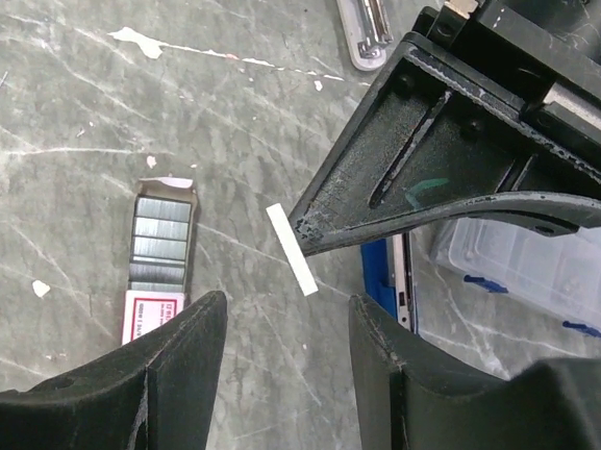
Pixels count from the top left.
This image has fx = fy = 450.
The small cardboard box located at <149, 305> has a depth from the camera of twenty-eight centimetres.
